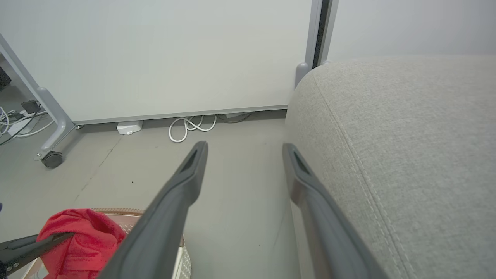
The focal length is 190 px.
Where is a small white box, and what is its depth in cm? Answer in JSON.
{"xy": [130, 127], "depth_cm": 79.5}
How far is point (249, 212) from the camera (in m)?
0.510
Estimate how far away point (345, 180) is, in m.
0.191
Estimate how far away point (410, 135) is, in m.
0.185
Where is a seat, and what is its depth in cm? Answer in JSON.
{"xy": [407, 136], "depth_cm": 18.5}
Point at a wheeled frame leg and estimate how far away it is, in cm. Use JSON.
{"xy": [52, 159], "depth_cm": 67.1}
